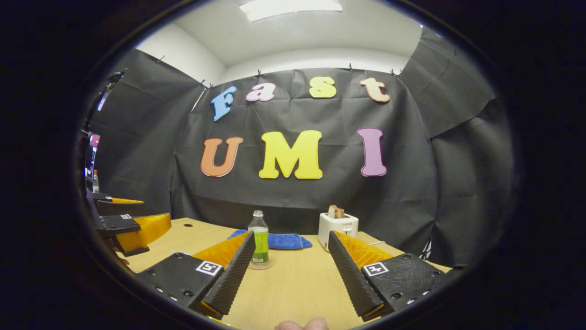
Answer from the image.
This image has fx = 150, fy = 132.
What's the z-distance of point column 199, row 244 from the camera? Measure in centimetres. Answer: 43.6 cm
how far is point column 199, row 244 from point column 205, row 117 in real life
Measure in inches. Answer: 44.4 in
